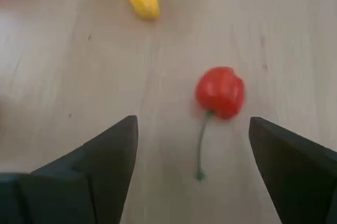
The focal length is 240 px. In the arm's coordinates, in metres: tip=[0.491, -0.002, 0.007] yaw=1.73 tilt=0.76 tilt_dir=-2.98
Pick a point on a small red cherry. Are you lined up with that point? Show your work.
Small red cherry: at (219, 92)
Where the gripper would land if lowered vertically: (189, 138)
Offset right in the picture ≈ 0.014 m
Offset up in the picture ≈ 0.020 m
Picture right, in the arm's axes = (cos(yaw), sin(yaw)) = (cos(1.73), sin(1.73)) = (-0.159, 0.987)
Picture up, in the arm's axes = (-sin(yaw), cos(yaw)) = (-0.987, -0.159)
Move = offset right × picture right + offset up × picture up = 0.014 × (-0.159, 0.987) + 0.020 × (-0.987, -0.159) = (-0.022, 0.011) m
Target = tip + move = (0.491, -0.002) + (-0.022, 0.011) = (0.469, 0.009) m
Length of the move = √((-0.022)² + 0.011²) = 0.025 m
Lined up (within 0.02 m)? 0.025 ≥ 0.02, so no
